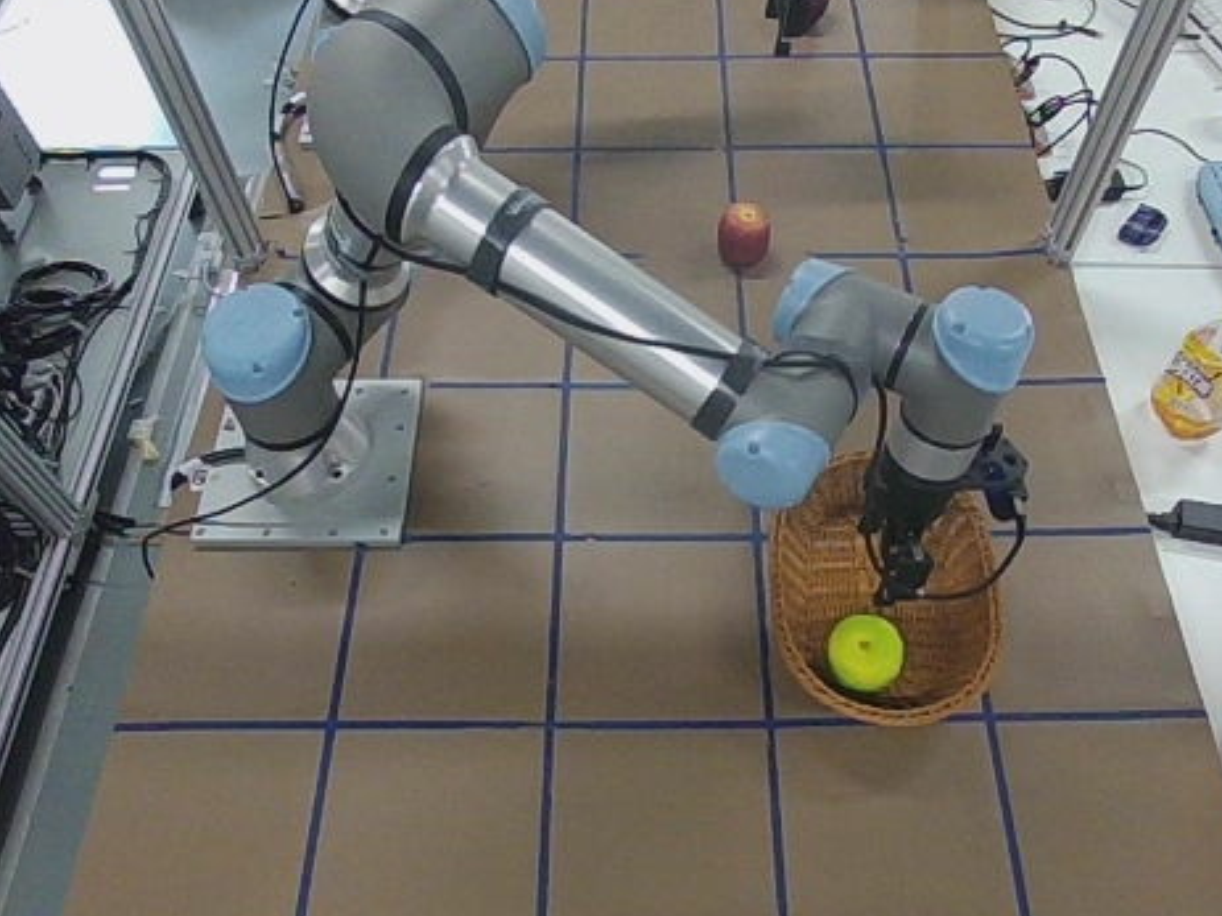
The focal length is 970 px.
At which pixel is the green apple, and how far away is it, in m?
(867, 653), 1.010 m
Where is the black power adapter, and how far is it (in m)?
(1220, 523), 1.255 m
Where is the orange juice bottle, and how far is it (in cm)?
(1215, 362), 126.4 cm
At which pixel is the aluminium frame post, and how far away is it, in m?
(1165, 22), 1.102 m
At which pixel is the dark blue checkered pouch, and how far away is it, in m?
(1144, 225), 1.517 m
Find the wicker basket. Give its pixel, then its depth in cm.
(824, 563), 114.3 cm
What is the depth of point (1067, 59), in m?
1.763
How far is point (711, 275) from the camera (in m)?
1.402
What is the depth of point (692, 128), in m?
1.564
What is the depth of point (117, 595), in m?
2.037
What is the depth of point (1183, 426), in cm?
133.3
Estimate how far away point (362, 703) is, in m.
1.081
